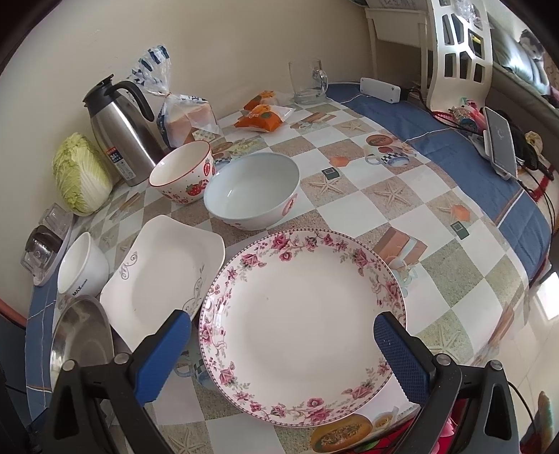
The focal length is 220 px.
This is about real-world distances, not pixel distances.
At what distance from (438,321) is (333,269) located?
120mm

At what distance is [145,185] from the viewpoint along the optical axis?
42.9cm

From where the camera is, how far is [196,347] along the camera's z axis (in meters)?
0.189

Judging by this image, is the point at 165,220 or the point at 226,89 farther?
the point at 226,89

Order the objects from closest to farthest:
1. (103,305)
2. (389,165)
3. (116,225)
1. (103,305)
2. (389,165)
3. (116,225)

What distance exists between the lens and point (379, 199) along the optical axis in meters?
0.259

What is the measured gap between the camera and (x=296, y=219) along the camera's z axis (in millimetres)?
267

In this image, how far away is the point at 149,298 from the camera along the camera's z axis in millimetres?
232

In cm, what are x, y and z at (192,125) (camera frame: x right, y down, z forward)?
(-17.9, -21.6, 39.9)

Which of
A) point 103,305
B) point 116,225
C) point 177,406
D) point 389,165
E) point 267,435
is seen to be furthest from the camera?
point 116,225

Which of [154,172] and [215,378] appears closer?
[215,378]

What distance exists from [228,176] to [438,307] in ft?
0.938

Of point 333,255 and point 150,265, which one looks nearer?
point 333,255

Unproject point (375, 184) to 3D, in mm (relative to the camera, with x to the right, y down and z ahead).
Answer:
(130, -60, 276)

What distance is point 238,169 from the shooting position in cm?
28.0

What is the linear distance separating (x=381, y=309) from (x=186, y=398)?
20.8cm

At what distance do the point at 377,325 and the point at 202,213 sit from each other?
0.923 feet

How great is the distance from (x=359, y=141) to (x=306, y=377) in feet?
1.170

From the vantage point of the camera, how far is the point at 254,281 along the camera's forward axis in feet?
0.709

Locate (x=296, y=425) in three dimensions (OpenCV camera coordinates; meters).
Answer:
(0.012, 0.140, 0.109)

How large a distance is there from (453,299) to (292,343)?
0.169 metres

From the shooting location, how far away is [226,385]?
0.463 feet

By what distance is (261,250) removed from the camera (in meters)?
0.221
